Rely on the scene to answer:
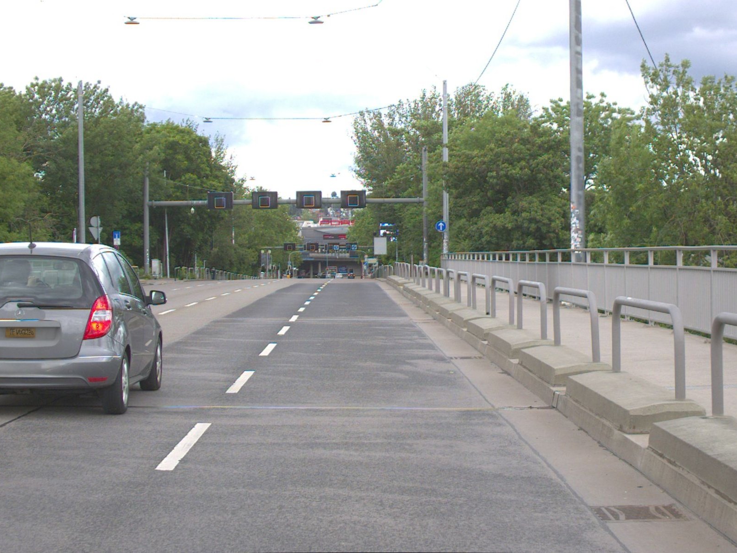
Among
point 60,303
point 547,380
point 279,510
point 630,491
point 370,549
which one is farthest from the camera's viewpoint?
point 547,380

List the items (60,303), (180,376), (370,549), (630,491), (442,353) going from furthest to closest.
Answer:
(442,353), (180,376), (60,303), (630,491), (370,549)

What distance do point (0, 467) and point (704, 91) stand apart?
94.0 ft

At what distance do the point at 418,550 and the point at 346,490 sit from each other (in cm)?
205

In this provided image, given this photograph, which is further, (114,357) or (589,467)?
(114,357)

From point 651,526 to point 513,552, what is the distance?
40.1 inches

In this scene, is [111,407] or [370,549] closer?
[370,549]

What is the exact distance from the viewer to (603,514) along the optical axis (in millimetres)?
9023

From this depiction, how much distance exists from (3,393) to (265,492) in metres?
4.05

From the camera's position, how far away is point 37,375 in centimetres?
1310

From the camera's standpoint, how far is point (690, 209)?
1423 inches

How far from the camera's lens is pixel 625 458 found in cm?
1166

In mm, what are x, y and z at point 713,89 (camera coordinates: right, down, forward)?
(7660, -4120, 35040)

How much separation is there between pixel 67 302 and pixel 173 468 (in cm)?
290

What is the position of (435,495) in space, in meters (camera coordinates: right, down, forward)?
(0.41, 1.34, 9.73)

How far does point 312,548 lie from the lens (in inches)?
314

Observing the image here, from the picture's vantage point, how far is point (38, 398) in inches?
523

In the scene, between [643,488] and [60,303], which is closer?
[643,488]

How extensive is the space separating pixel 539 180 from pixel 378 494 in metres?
70.9

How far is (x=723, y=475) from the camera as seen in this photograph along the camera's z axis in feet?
28.7

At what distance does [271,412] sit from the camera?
14.7 metres

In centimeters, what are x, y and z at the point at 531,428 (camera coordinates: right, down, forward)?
(141, 131, 1366)

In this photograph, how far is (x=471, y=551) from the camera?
8.01 meters
